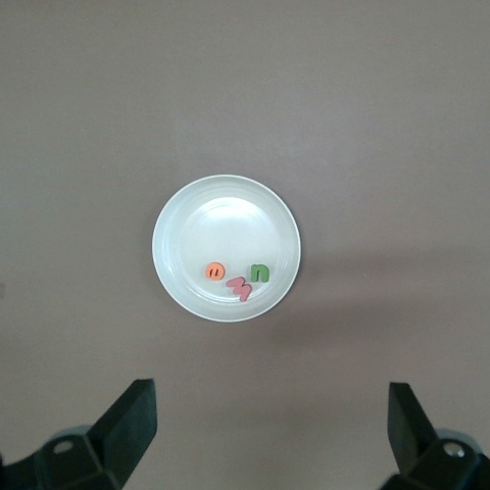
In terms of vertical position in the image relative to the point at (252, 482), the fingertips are further up.
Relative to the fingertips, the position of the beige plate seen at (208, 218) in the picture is higher.
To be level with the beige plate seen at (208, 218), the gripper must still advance 15 inches.
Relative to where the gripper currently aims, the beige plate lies 4 inches to the left and 2 inches up.
